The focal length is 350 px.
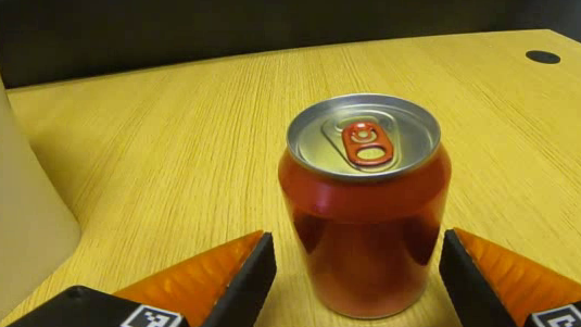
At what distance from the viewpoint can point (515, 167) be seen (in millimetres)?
228

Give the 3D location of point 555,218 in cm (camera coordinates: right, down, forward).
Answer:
(17.0, 5.2, 18.0)

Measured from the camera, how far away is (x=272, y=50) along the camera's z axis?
1.547 feet

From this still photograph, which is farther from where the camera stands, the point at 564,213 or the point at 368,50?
the point at 368,50

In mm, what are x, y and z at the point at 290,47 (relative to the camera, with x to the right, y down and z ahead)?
(-4, -186, 469)

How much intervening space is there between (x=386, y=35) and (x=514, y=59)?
0.622 feet

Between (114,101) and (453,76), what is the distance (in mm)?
430

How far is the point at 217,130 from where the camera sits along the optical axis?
32.8cm

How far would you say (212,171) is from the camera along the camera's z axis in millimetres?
281

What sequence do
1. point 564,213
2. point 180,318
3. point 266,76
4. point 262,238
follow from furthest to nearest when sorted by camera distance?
1. point 266,76
2. point 564,213
3. point 262,238
4. point 180,318

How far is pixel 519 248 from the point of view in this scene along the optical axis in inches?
6.63

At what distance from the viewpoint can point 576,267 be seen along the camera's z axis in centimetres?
14.4

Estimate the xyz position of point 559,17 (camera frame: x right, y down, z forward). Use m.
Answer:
(0.468, -0.277, 0.422)

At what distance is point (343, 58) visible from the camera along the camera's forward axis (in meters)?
0.430

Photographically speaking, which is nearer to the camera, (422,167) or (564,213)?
(422,167)

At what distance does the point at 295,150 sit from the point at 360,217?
3.1cm

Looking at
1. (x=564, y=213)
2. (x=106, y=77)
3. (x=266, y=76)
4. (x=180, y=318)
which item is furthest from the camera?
(x=106, y=77)

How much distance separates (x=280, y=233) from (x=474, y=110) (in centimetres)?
22.7

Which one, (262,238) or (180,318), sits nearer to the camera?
(180,318)

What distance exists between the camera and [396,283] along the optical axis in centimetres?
13.3

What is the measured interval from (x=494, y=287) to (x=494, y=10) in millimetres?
520

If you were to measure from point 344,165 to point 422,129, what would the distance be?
0.032 meters

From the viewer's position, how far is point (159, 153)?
0.310 metres
